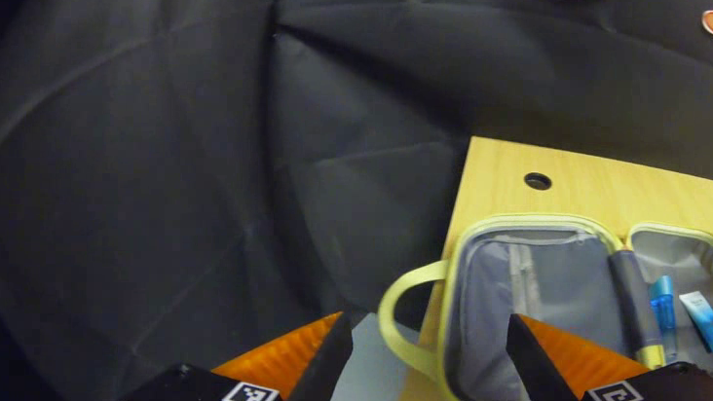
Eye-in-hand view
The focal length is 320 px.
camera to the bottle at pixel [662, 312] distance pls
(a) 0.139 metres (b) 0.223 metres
(b) 0.223 metres
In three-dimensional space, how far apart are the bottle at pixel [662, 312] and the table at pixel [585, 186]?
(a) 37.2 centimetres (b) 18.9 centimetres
(a) 37.2 centimetres
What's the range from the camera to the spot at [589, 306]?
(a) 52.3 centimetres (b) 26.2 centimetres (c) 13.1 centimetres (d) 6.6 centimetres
(b) 26.2 centimetres
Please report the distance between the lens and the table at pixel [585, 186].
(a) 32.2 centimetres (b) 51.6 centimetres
(b) 51.6 centimetres
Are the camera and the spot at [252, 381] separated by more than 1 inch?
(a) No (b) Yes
(b) Yes
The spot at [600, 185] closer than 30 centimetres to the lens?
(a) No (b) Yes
(a) No
